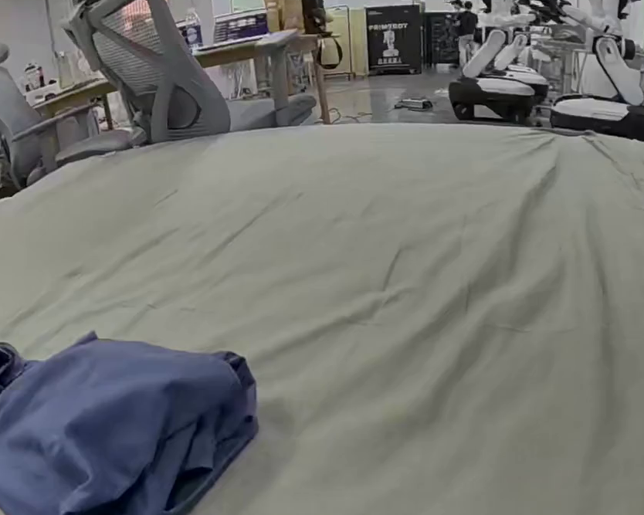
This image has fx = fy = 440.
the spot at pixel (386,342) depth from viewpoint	306 mm.
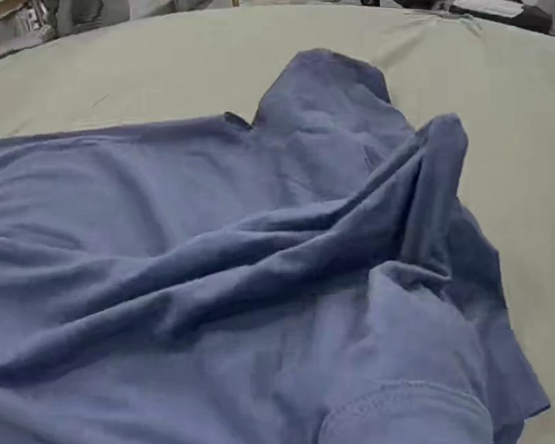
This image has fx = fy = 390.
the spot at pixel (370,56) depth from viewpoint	491 mm.
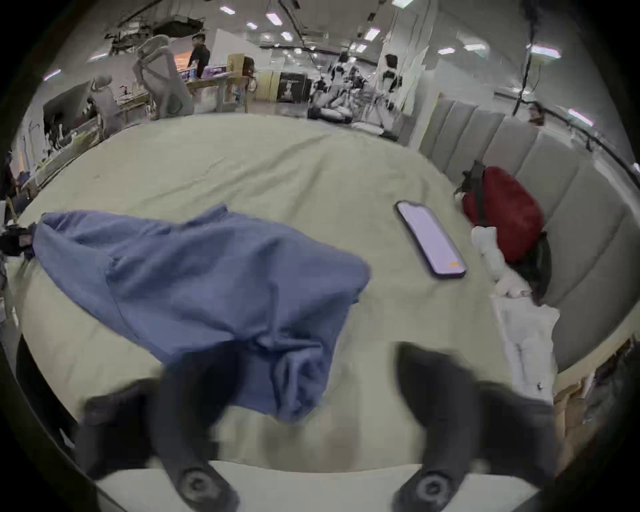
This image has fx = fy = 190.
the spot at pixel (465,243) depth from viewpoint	295 mm.
